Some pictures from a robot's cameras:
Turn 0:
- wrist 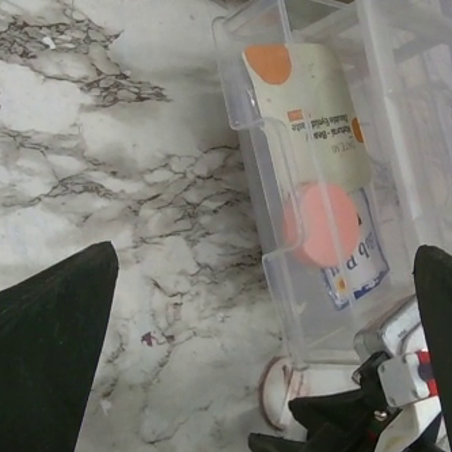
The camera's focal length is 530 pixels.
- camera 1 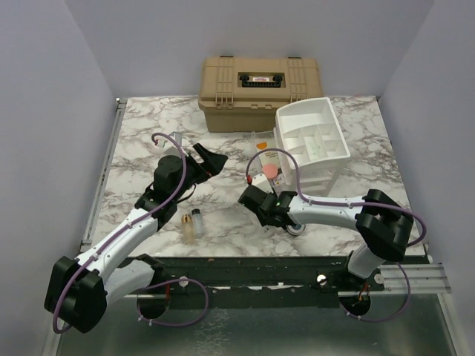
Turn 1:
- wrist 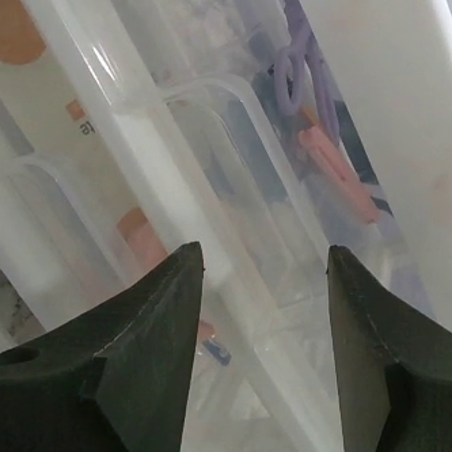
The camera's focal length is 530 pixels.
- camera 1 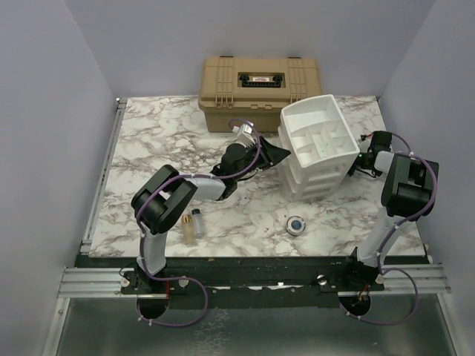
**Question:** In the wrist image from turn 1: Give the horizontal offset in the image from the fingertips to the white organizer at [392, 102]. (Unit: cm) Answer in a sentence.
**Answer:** The TCP must translate sideways to align with the white organizer at [392, 102], by 3.0 cm to the right.

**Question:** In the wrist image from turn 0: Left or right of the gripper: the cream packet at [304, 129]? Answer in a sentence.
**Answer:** To reach the cream packet at [304, 129], the hand has to go right.

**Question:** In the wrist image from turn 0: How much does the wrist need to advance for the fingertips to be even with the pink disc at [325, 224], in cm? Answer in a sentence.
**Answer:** The forward distance from the fingertips along the tool axis to the pink disc at [325, 224] is 12.5 cm.

